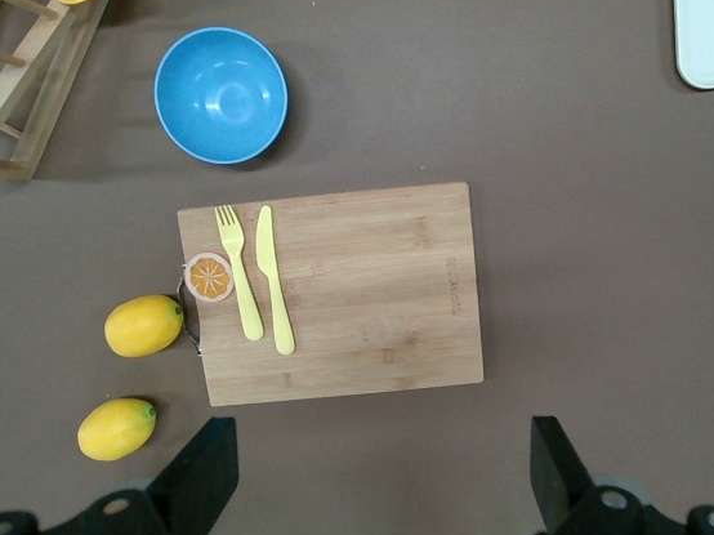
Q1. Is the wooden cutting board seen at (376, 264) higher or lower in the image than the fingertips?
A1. Higher.

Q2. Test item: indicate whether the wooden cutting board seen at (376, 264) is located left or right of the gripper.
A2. left

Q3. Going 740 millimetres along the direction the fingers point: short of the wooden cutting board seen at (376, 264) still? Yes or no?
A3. No.

